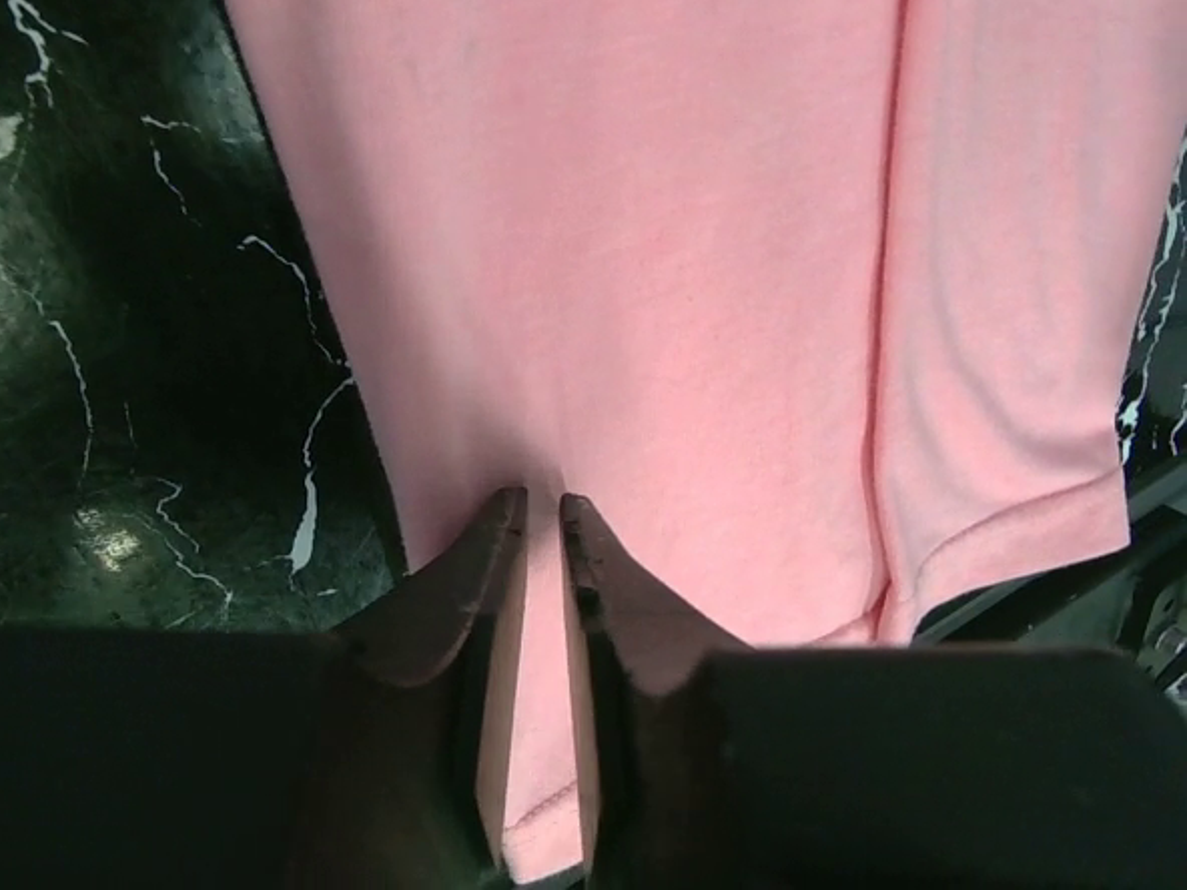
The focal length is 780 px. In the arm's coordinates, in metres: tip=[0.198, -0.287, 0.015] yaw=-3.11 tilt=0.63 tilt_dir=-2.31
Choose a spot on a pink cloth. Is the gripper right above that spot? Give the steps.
Pink cloth: pixel (738, 237)
Where the gripper would land: (533, 512)
Error right in the picture ≈ 0.042 m
Error up in the picture ≈ 0.050 m
Picture right, in the arm's axes = (cos(yaw), sin(yaw)) = (cos(-3.11), sin(-3.11)) = (-1.000, -0.032)
Picture up, in the arm's axes = (-sin(yaw), cos(yaw)) = (0.032, -1.000)
Move = error right × picture right + error up × picture up = 0.042 × (-1.000, -0.032) + 0.050 × (0.032, -1.000) = (-0.040, -0.051) m
New position = tip + move = (0.198, -0.287) + (-0.040, -0.051) = (0.158, -0.338) m
Distance to move = √((-0.040)² + (-0.051)²) = 0.065 m
Lined up (within 0.02 m)? 0.065 ≥ 0.02, so no
